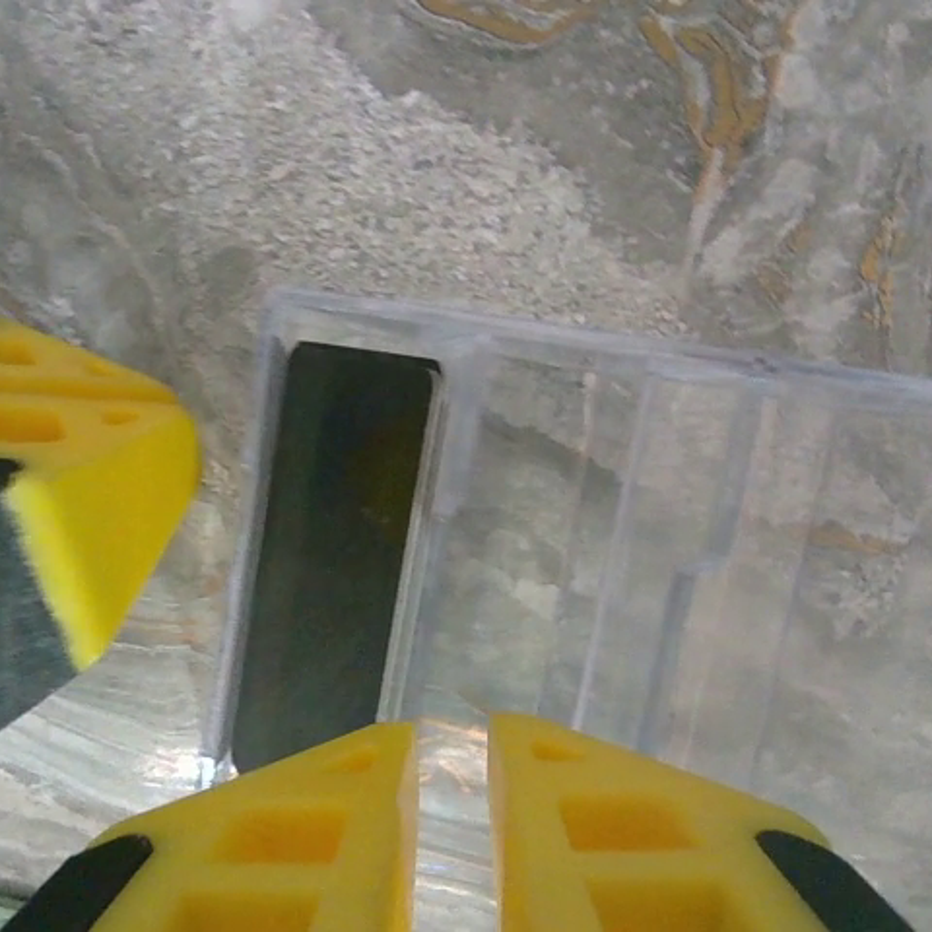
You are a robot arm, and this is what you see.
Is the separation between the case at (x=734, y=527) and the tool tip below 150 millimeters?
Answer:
yes
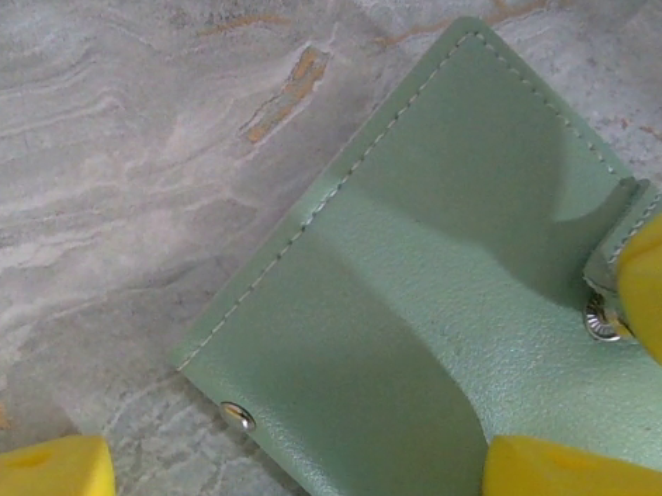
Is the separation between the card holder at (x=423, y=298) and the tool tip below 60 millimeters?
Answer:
yes
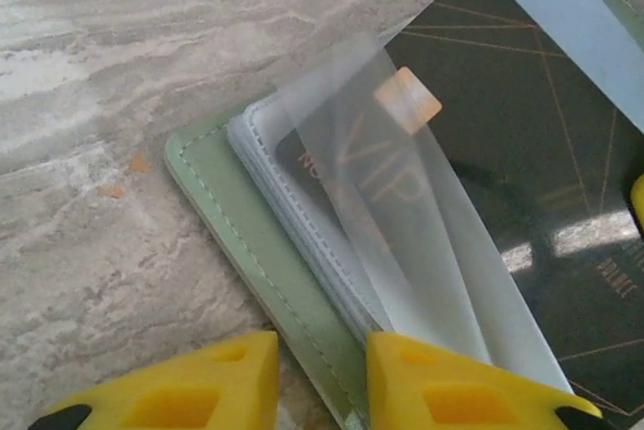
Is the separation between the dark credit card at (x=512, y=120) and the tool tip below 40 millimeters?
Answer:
no
